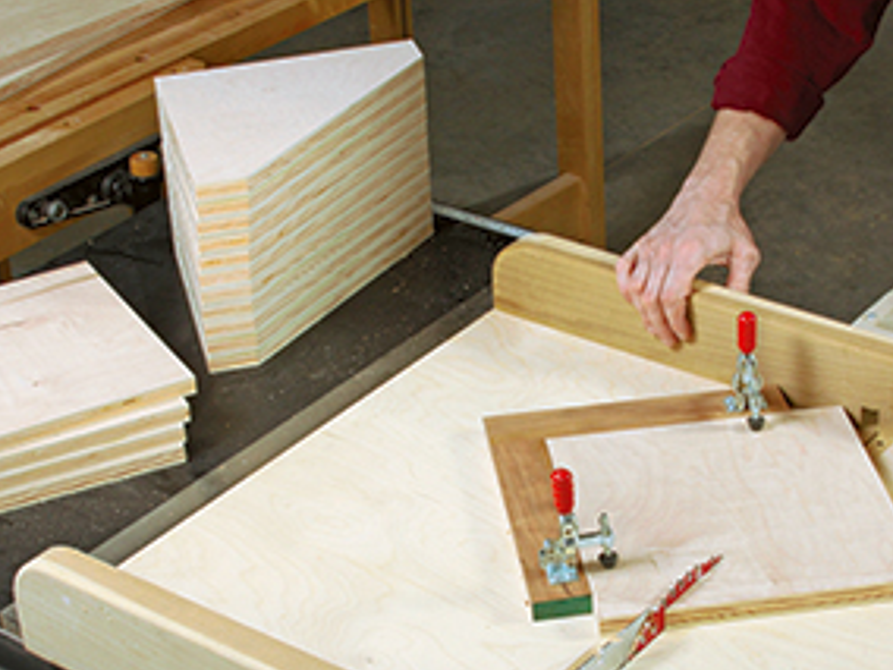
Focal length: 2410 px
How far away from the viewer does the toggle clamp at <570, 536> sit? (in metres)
2.14 m
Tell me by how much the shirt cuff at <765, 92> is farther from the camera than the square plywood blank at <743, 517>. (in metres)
0.39 m
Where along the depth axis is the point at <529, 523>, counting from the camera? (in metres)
2.23 m
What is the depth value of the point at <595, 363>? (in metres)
2.49 m
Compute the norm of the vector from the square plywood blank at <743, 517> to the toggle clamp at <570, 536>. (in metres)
0.18 m
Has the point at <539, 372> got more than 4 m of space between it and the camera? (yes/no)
No
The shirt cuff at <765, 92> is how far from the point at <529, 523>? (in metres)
0.64 m
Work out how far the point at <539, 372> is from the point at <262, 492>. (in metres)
0.33 m
